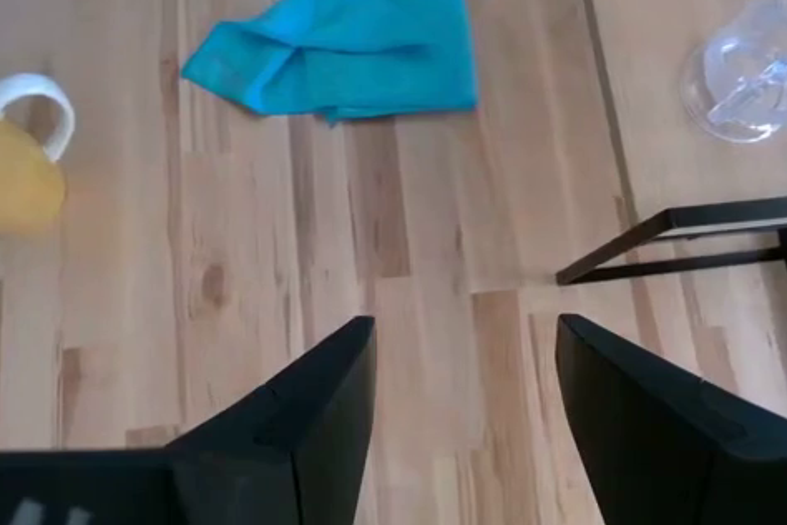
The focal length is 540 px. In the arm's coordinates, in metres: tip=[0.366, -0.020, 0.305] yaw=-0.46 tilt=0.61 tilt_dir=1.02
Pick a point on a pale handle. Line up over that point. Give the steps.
Pale handle: at (22, 85)
Going straight down, the gripper lands at: (413, 370)
Error right in the image ≈ -0.252 m
Error up in the image ≈ 0.172 m
Image right, in the arm's axes = (cos(yaw), sin(yaw)) = (cos(-0.46), sin(-0.46)) = (0.896, -0.444)
Image up, in the arm's axes = (-sin(yaw), cos(yaw)) = (0.444, 0.896)
Move = error right × image right + error up × image up = -0.252 × (0.896, -0.444) + 0.172 × (0.444, 0.896) = (-0.149, 0.266) m
Goal = tip + move = (0.366, -0.020) + (-0.149, 0.266) = (0.217, 0.246) m
Distance to move = √((-0.149)² + 0.266²) = 0.305 m
Lined up already (within 0.02 m)? 0.305 ≥ 0.02, so no
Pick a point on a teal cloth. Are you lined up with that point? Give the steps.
Teal cloth: at (354, 52)
Going straight down, the gripper lands at: (413, 370)
Error right in the image ≈ -0.051 m
Error up in the image ≈ 0.256 m
Image right, in the arm's axes = (cos(yaw), sin(yaw)) = (cos(-0.46), sin(-0.46)) = (0.896, -0.444)
Image up, in the arm's axes = (-sin(yaw), cos(yaw)) = (0.444, 0.896)
Move = error right × image right + error up × image up = -0.051 × (0.896, -0.444) + 0.256 × (0.444, 0.896) = (0.068, 0.252) m
Goal = tip + move = (0.366, -0.020) + (0.068, 0.252) = (0.434, 0.232) m
Distance to move = √(0.068² + 0.252²) = 0.261 m
Lined up (within 0.02 m)? 0.261 ≥ 0.02, so no
